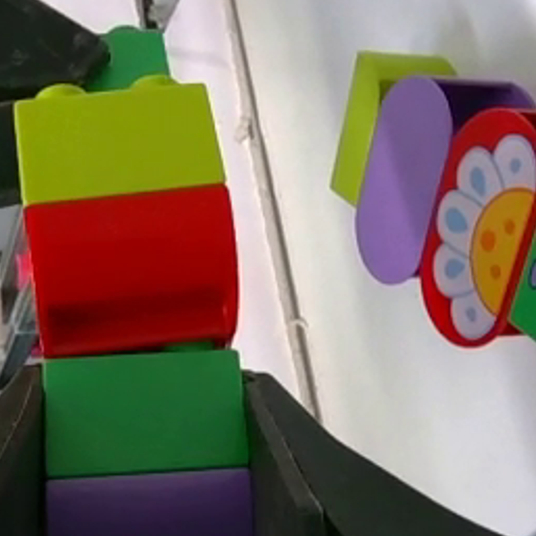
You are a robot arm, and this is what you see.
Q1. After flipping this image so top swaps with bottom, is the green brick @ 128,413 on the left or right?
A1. left

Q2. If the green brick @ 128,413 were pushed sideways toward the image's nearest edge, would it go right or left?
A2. left

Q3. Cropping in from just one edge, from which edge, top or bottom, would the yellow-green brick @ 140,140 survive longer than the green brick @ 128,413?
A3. bottom

